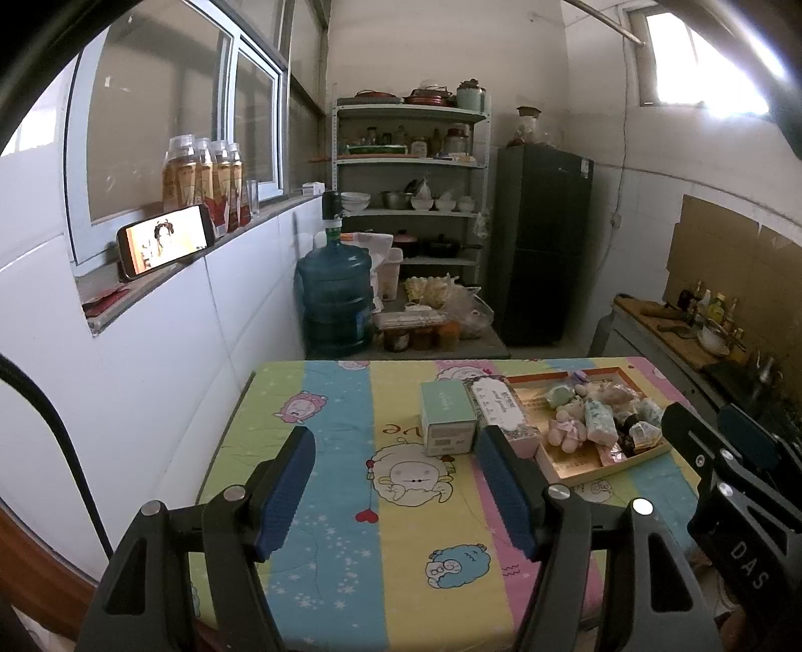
<question>To bring the lit phone to the mint green box at (446,414), is the motion to the right or to the left in the image?</question>
<answer>right</answer>
<question>Toward the dark fridge at (544,246), how far does the flowered tissue box at (502,409) need to go in each camera direction: left/right, up/down, forward/back? [centimeters] Roughly is fine. Use signs: + is right and up and forward.</question>
<answer>[+83, +77, +139]</answer>
<question>Does the mint green box at (446,414) measure over 5 centimetres across? (Y/N)</question>
<answer>Y</answer>
<question>Relative to the lit phone, tell me if the shelf rack at (411,212) is right or left in the image.</question>
<answer>right</answer>
<question>Is the shelf rack at (411,212) at a smaller or larger distance from the camera than the lit phone? Say closer or farther.</question>
<answer>farther</answer>
<question>Is the mint green box at (446,414) supposed to come closer to the camera or go farther from the camera to get to the dark fridge at (544,246)?</question>
<answer>farther</answer>
<question>In the frame, which way do you look from the lit phone to find the flowered tissue box at (502,409): down or up?</question>
<answer>down</answer>
